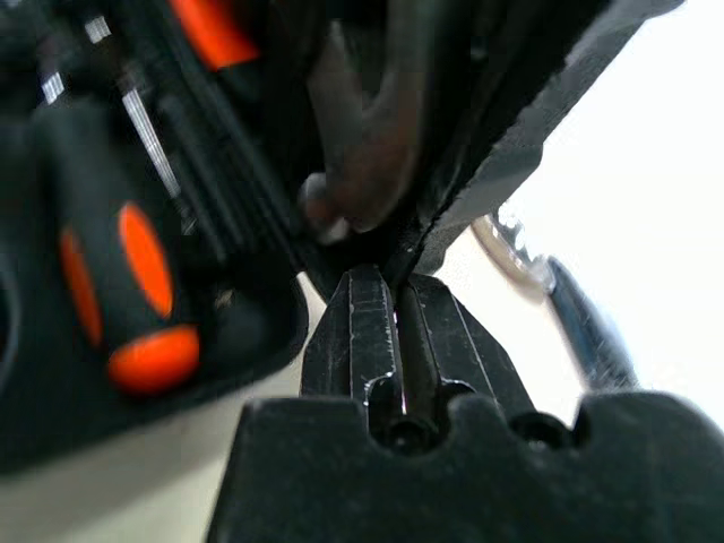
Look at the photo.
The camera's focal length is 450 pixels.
Prompt: depth of pixel 354,293
1. 4 in
2. 2 in
Response: 1

Prompt: Pixel 413,240 vs pixel 169,378, which is nearer the lens?
1. pixel 413,240
2. pixel 169,378
Response: 1

Prompt: Tell me: pixel 18,66 or pixel 394,365, which is nearer the camera?
1. pixel 394,365
2. pixel 18,66
Response: 1

Prompt: For this photo, is pixel 575,29 or pixel 287,242 closer to the camera?
1. pixel 287,242
2. pixel 575,29
Response: 2

